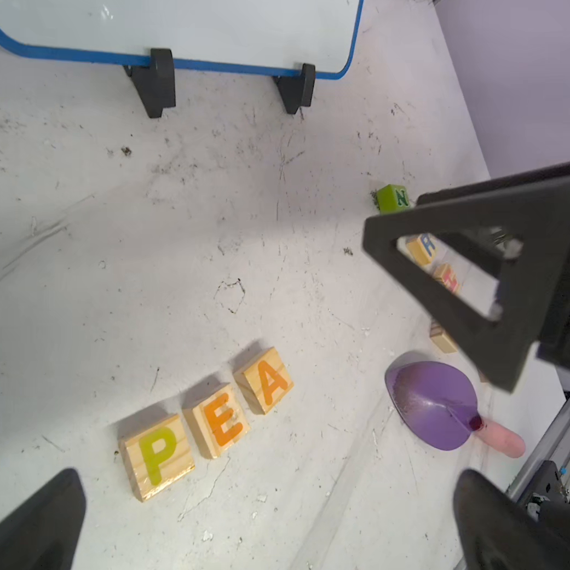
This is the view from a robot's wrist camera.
The block at pixel (218, 424), left or right of the fingertips, and how much?
Answer:
left 3.2 cm
Report the distance the block at pixel (218, 424) lies ahead of the fingertips along the gripper's heading.
Answer:
9.2 cm
